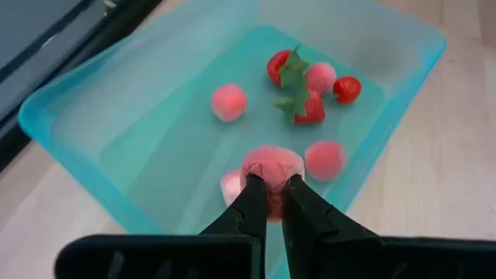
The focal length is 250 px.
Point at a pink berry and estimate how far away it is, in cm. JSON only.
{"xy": [229, 101], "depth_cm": 21.6}
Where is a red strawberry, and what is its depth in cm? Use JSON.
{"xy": [314, 105], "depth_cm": 21.3}
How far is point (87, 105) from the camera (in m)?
0.231
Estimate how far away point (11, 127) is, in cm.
19.9
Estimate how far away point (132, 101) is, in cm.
23.6
